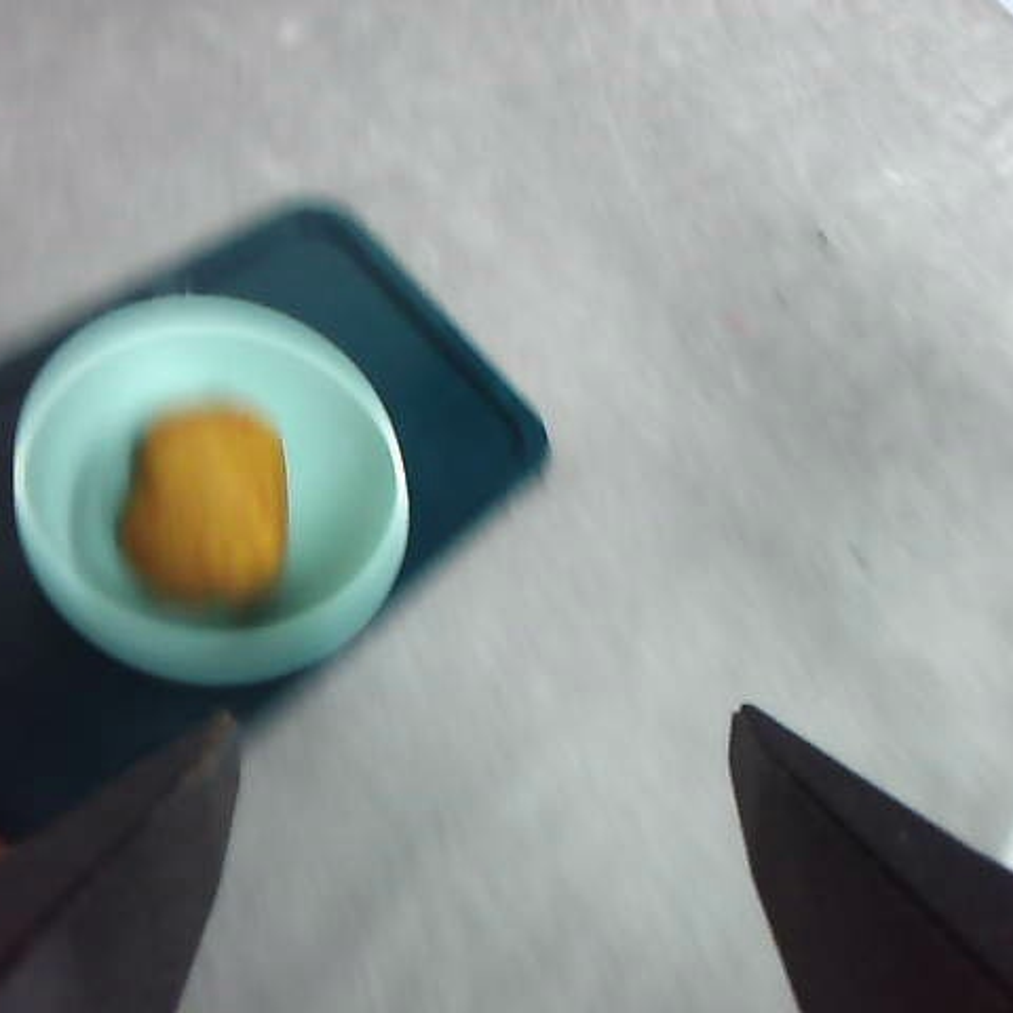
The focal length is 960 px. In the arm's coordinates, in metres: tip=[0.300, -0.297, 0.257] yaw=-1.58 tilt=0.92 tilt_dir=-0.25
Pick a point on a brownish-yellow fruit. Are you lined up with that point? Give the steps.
Brownish-yellow fruit: pixel (203, 509)
Going straight down, the gripper lands at: (287, 935)
Offset right in the picture ≈ -0.046 m
Offset up in the picture ≈ 0.122 m
Picture right, in the arm's axes = (cos(yaw), sin(yaw)) = (cos(-1.58), sin(-1.58)) = (-0.009, -1.000)
Picture up, in the arm's axes = (-sin(yaw), cos(yaw)) = (1.000, -0.009)
Move = offset right * picture right + offset up * picture up = -0.046 * (-0.009, -1.000) + 0.122 * (1.000, -0.009) = (0.122, 0.045) m
New position = tip + move = (0.300, -0.297) + (0.122, 0.045) = (0.422, -0.252) m
Length of the move = sqrt(0.122^2 + 0.045^2) = 0.130 m
Lined up (within 0.02 m)? 0.130 >= 0.02, so no
